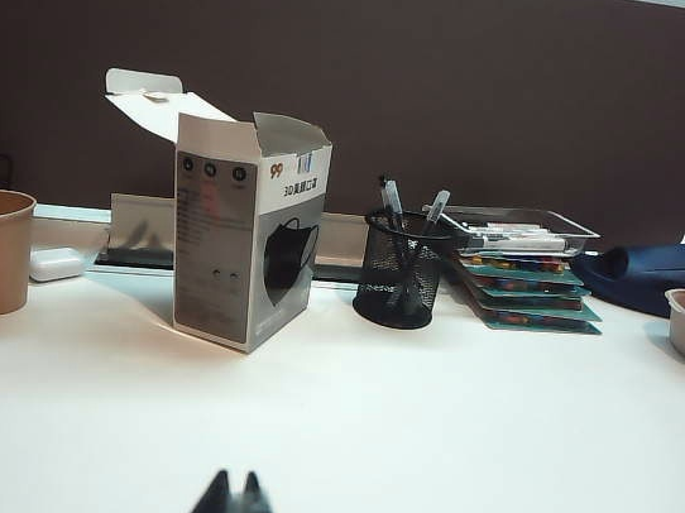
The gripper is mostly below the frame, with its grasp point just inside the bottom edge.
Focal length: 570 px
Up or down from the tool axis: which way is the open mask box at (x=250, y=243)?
down

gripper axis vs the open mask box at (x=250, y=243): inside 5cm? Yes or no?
no

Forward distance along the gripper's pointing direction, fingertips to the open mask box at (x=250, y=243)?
approx. 34.0cm

